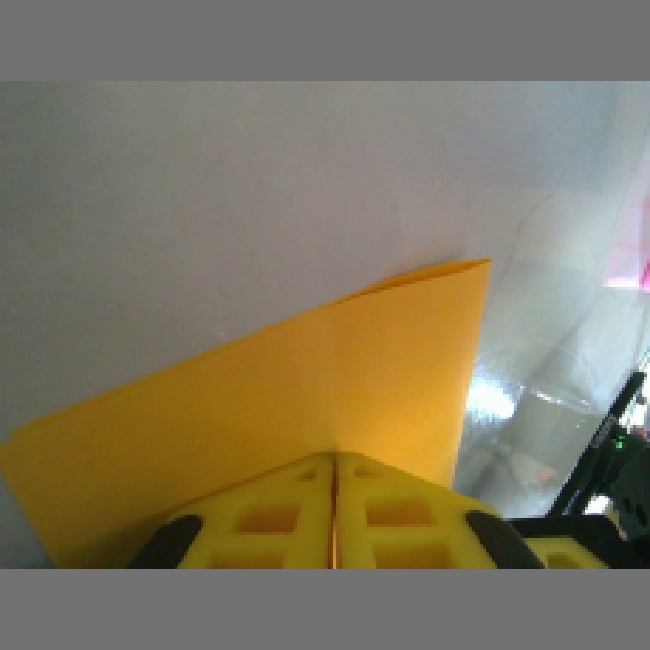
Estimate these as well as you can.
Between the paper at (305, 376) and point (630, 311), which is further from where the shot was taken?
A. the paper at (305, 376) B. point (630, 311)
B.

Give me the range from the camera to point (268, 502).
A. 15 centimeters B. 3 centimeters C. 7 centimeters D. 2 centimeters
C.

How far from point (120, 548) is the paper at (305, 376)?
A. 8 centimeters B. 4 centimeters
B.

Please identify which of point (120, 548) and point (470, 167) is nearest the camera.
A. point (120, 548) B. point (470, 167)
A.

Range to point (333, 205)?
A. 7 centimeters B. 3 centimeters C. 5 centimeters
A.

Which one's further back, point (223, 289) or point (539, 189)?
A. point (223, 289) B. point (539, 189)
B.

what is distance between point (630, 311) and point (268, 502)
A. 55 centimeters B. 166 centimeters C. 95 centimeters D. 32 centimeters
D.

